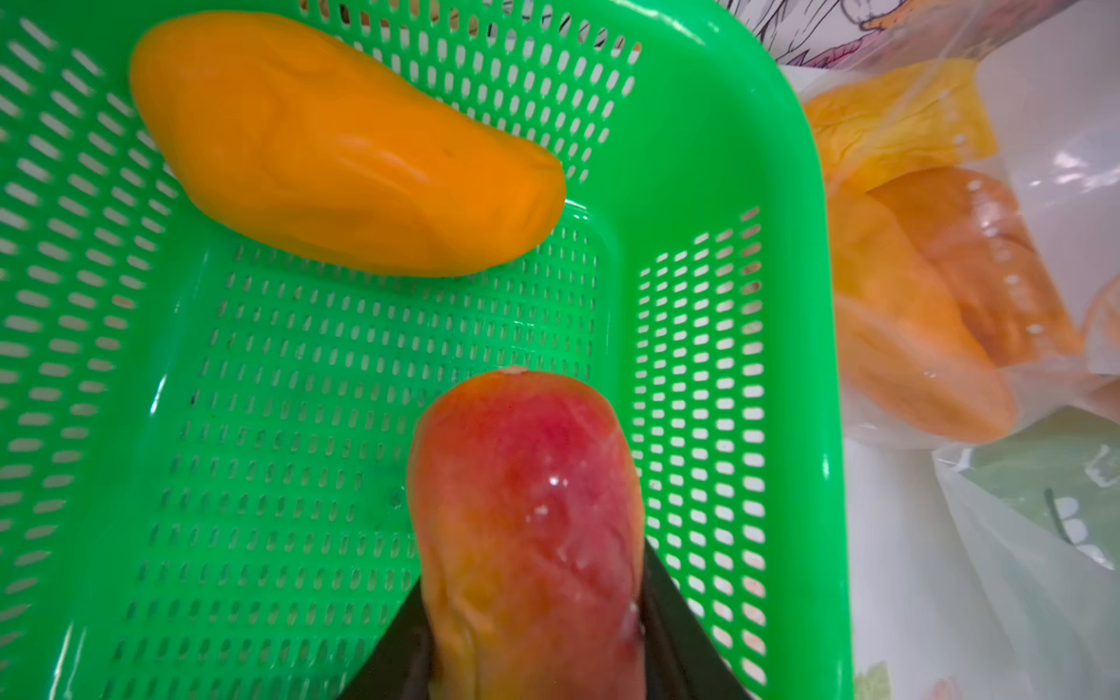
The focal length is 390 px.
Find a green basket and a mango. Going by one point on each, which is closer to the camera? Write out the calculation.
Green basket: at (219, 375), depth ≈ 16.2 cm
Mango: at (522, 475), depth ≈ 7.0 cm
Comparison: 7.0 < 16.2
Closer to the camera: mango
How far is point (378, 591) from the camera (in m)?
0.165
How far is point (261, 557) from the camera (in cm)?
15.6
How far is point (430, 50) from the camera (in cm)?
15.6
